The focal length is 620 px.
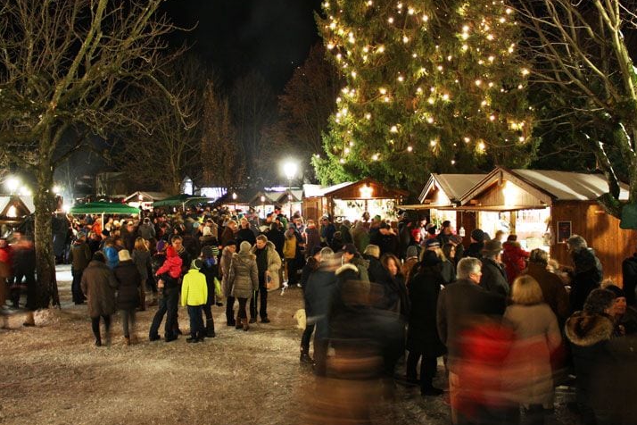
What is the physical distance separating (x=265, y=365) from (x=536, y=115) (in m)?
19.0

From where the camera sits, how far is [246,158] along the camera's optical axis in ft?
183

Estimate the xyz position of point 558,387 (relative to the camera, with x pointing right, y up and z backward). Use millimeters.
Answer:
(2969, -2162, -7765)

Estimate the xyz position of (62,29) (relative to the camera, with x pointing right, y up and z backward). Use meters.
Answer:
(-5.94, 4.26, -14.26)

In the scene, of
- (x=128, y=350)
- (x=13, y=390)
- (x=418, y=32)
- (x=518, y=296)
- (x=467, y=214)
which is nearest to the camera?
(x=518, y=296)

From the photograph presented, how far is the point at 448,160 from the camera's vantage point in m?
24.4

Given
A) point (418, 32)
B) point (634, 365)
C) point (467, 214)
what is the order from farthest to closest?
point (418, 32)
point (467, 214)
point (634, 365)

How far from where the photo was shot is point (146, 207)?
1726 inches

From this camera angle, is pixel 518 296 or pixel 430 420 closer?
pixel 518 296

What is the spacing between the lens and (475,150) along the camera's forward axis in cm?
2445

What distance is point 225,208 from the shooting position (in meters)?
33.5

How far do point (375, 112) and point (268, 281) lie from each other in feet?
46.3

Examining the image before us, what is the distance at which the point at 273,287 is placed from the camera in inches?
461

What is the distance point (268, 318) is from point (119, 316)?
10.6 feet

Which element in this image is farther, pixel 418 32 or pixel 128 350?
pixel 418 32

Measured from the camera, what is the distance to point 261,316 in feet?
39.6

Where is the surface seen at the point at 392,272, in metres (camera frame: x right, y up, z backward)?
(0.97, -0.78, -8.12)

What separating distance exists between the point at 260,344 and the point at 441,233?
5833 mm

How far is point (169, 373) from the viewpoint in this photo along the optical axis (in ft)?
28.2

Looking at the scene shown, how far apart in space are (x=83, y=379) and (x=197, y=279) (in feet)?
8.05

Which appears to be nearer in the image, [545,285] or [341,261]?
[545,285]

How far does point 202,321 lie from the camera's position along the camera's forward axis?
34.2ft

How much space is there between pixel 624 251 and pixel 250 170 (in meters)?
43.8
